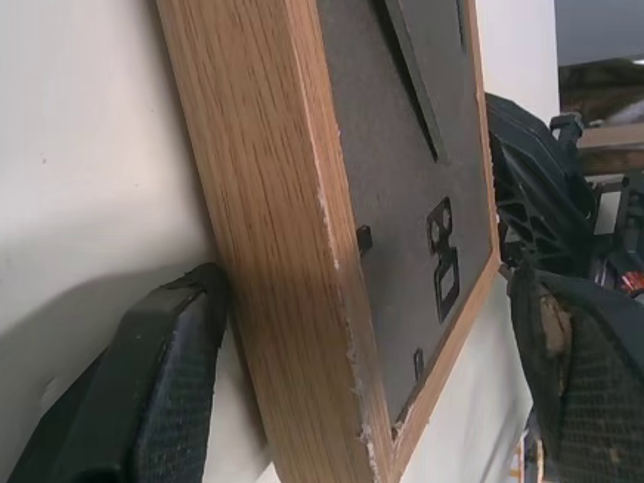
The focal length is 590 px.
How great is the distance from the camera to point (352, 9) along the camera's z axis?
10.2 centimetres

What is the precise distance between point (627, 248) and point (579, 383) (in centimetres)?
14.9

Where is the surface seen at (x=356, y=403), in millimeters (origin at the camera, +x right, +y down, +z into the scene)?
(5, 26, 92)

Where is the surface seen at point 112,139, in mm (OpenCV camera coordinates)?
(-30, -15, 84)

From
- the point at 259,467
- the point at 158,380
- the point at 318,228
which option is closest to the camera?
the point at 158,380

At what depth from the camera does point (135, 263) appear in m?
0.088

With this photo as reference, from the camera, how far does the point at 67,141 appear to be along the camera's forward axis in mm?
79

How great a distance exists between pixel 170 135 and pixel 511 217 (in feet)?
0.530

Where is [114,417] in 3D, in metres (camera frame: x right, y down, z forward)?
(-0.023, 0.020, 0.064)

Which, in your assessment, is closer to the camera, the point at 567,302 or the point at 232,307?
the point at 567,302

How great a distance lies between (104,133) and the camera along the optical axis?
83mm

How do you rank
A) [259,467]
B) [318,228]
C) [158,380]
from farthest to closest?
1. [259,467]
2. [318,228]
3. [158,380]

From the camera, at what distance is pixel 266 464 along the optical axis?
119mm

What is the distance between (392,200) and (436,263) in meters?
0.035

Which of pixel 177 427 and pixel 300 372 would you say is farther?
pixel 300 372

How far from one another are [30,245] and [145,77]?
0.031 metres

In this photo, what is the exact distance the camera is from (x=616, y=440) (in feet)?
0.226

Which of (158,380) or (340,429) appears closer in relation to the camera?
(158,380)

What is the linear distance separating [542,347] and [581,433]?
0.013m

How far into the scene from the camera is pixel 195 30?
0.088 m

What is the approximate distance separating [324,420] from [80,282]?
0.047 m

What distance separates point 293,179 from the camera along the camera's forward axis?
0.089 m

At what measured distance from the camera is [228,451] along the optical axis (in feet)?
0.355
